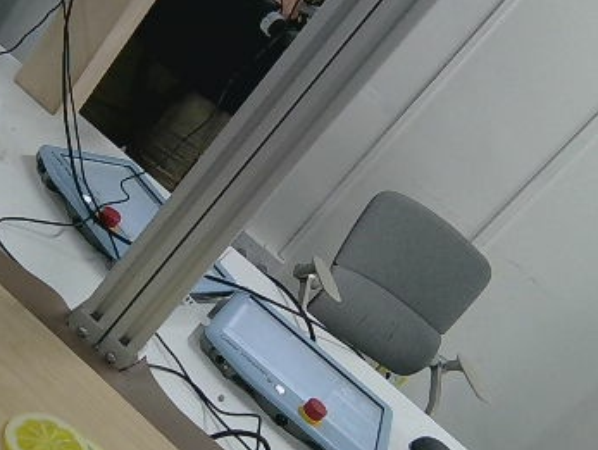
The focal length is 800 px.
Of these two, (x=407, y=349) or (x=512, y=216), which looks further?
(x=512, y=216)

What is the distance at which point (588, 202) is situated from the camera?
2482 mm

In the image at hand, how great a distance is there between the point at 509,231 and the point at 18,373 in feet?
7.081

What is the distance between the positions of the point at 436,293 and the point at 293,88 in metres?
1.734

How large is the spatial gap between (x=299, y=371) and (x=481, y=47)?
1.594m

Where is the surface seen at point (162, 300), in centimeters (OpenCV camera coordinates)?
(-11.2, 6.2, 64.6)

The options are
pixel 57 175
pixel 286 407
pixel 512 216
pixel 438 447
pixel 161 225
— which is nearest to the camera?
pixel 161 225

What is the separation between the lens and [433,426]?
1.368 meters

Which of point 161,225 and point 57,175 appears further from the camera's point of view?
point 57,175

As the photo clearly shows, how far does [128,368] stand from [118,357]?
1.5 centimetres

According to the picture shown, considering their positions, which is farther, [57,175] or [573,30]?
[573,30]

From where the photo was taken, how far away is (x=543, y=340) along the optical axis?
102.86 inches

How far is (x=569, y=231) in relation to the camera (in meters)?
2.513

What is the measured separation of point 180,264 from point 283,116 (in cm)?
14.6

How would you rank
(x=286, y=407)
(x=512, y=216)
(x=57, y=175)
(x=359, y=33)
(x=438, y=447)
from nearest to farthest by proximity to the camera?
(x=359, y=33)
(x=286, y=407)
(x=57, y=175)
(x=438, y=447)
(x=512, y=216)

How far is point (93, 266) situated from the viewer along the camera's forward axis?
3.285 ft

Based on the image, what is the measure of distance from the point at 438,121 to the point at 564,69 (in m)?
0.376

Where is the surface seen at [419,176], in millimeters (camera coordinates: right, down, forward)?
(373, -150, 2548)

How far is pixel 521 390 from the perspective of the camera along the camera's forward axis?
266.5 cm

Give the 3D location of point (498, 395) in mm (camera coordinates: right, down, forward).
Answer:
(651, 561, 2683)

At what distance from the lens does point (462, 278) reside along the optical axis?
2.250 metres

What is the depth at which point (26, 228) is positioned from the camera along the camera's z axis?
37.81 inches

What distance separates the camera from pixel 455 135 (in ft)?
8.198
